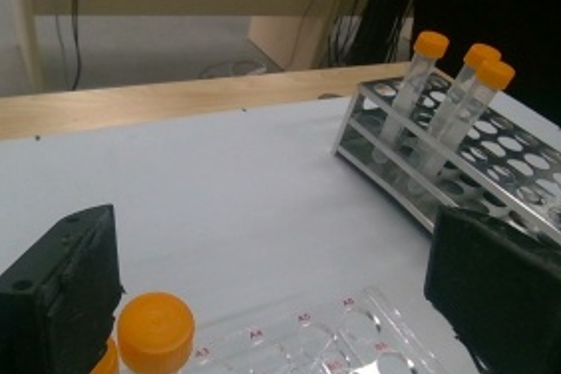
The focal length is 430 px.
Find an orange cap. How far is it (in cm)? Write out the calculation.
Location: (156, 319)
Endpoints: (118, 335), (191, 335)
Span in the image = 191 - 118 = 73 px
Real span ≈ 1.9 cm
Distance = focal length × real span / span in the image = 430 × 1.9 / 73 = 11.2 cm
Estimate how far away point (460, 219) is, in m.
0.088
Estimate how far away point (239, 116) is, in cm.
43.3
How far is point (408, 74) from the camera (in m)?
0.326
